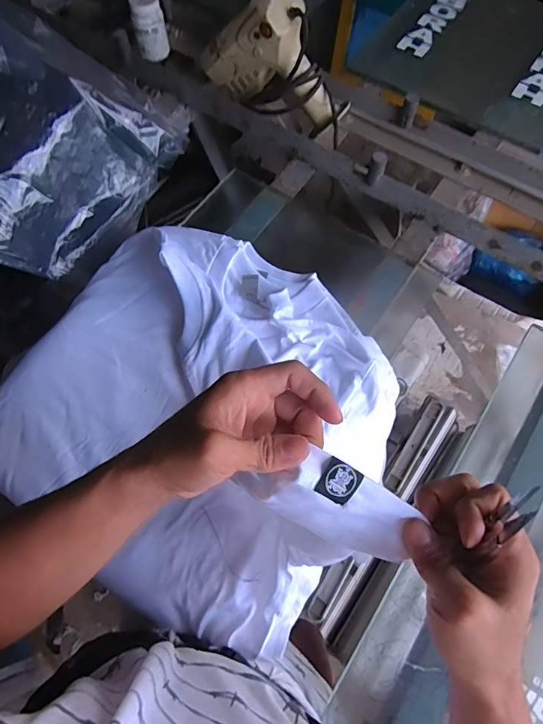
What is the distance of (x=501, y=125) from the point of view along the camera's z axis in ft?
2.753

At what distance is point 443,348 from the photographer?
4.235 feet

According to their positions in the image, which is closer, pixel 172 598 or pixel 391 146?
pixel 172 598

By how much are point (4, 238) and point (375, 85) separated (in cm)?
75.9

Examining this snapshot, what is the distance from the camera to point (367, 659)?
18.28 inches

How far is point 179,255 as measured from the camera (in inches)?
24.42

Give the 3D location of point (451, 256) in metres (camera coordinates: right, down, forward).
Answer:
(0.622, -0.362, 1.501)

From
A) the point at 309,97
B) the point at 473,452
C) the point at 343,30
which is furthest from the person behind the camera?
the point at 343,30

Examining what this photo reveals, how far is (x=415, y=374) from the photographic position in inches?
45.34

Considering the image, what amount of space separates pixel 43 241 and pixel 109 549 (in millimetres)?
541

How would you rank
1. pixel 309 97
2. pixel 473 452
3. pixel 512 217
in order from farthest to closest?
1. pixel 512 217
2. pixel 473 452
3. pixel 309 97

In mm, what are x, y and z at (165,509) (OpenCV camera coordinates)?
(-128, 179, 505)

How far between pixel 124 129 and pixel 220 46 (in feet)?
0.803

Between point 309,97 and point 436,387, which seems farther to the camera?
point 436,387

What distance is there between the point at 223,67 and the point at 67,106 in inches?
12.79

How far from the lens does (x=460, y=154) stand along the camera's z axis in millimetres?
779

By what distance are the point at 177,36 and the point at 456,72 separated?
60.8 centimetres

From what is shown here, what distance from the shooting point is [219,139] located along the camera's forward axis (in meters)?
2.023

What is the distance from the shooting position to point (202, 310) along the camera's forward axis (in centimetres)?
60.3

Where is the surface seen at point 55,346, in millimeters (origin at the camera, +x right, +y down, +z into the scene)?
(-305, -21, 605)

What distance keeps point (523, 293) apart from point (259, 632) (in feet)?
5.239

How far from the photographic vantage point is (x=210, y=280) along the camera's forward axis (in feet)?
2.038

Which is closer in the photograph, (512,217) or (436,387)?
(436,387)
